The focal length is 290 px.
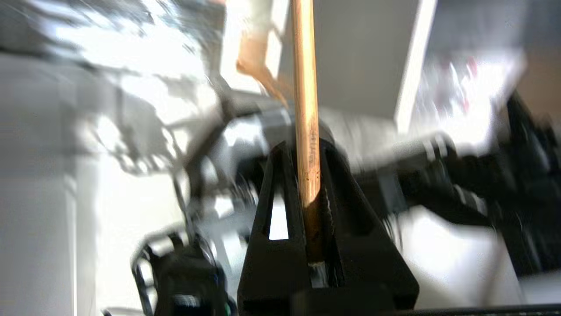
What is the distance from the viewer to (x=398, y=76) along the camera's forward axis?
1.110 feet

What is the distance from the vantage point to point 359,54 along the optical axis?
0.40 m

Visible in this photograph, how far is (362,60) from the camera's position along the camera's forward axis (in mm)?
397

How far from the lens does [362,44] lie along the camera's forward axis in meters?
0.40

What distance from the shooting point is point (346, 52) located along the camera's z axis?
42.5 centimetres
